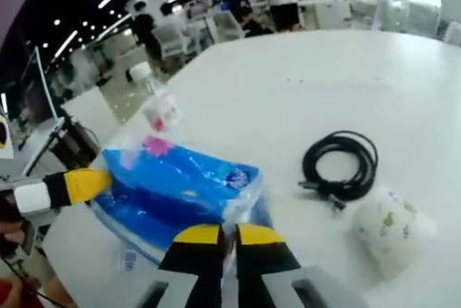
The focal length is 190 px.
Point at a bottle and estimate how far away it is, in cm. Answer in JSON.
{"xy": [162, 112], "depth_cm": 29.0}
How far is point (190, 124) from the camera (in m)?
0.424
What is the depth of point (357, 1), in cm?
179.4
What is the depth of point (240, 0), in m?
1.931
